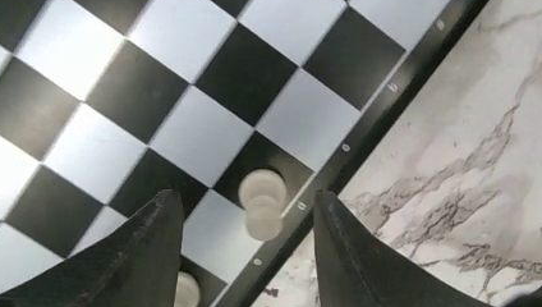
**Question:** So which is further, the point at 540,40 or the point at 446,305? Answer in a sentence.
**Answer:** It would be the point at 540,40.

**Question:** Of the point at 362,204 and the point at 178,46, which one is farther from the camera? Tell me briefly.
**Answer:** Farther: the point at 362,204

**Question:** Estimate the camera's range to the point at 450,119. I need it in inches. Tell me briefly.
**Answer:** About 9.8in.

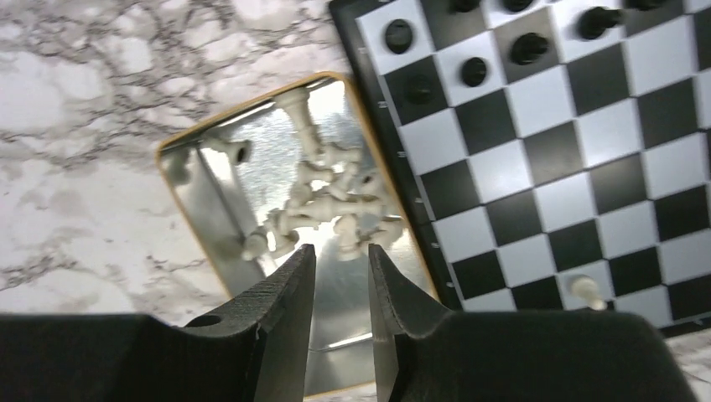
**Question:** Estimate the camera's range to the point at 686,275. I need it in inches. Tell me briefly.
**Answer:** About 9.1in.

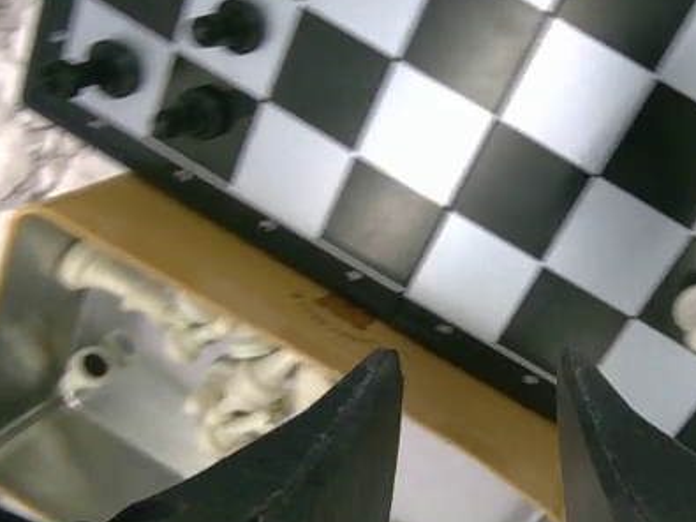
**Question:** Estimate the camera's range to the point at 332,432. I need it in inches. Tell me briefly.
**Answer:** About 3.9in.

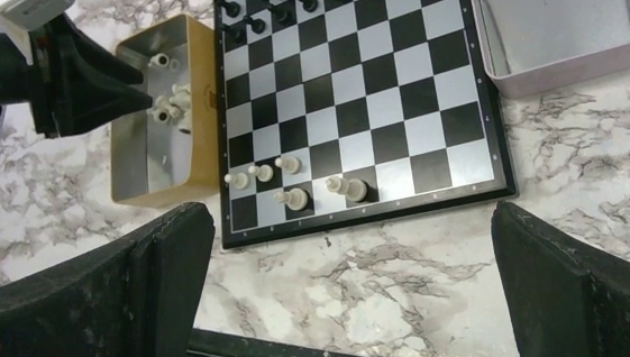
**Question:** Estimate the camera's range to the point at 613,3. I need it in inches. Tell me briefly.
**Answer:** About 13.2in.

